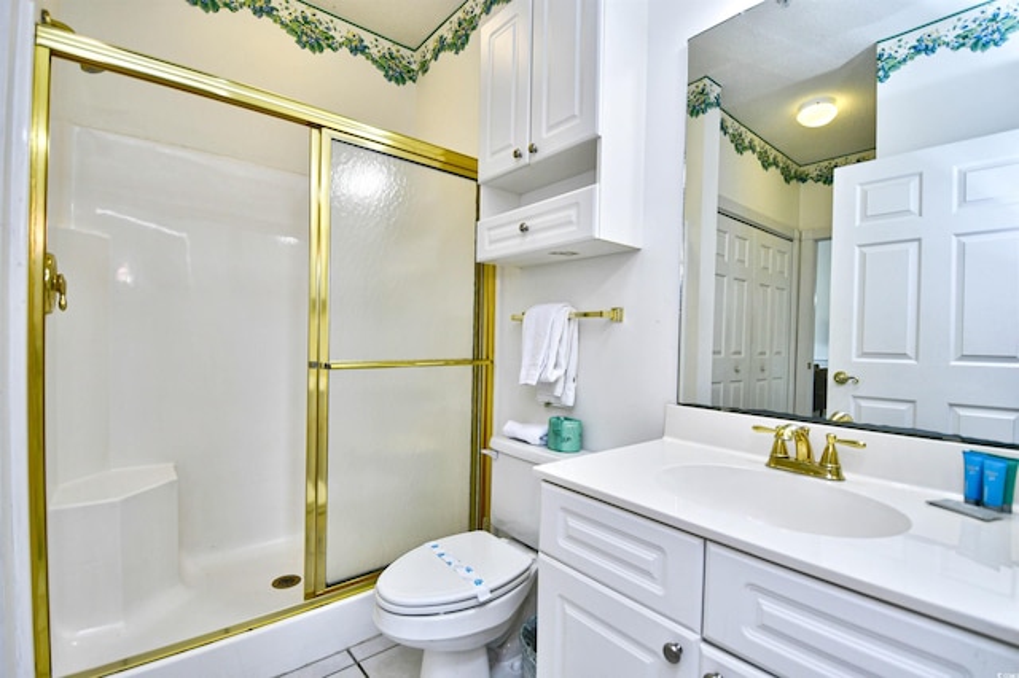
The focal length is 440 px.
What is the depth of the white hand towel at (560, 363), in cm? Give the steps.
Edges: (565, 307), (557, 406)
Real span ≈ 35.0 cm
Apparent span = √((565 - 557)² + (406 - 307)²) = 99 px
Depth = focal length × real span / apparent span = 440 × 35.0 / 99 = 155.6 cm
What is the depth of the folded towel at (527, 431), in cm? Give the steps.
Edges: (502, 430), (547, 436)
Real span ≈ 16.6 cm
Apparent span = √((547 - 502)² + (436 - 430)²) = 45 px
Depth = focal length × real span / apparent span = 440 × 16.6 / 45 = 162.3 cm
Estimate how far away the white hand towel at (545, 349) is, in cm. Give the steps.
Edges: (548, 303), (537, 384)
Real span ≈ 29.6 cm
Apparent span = √((548 - 537)² + (384 - 303)²) = 82 px
Depth = focal length × real span / apparent span = 440 × 29.6 / 82 = 158.8 cm
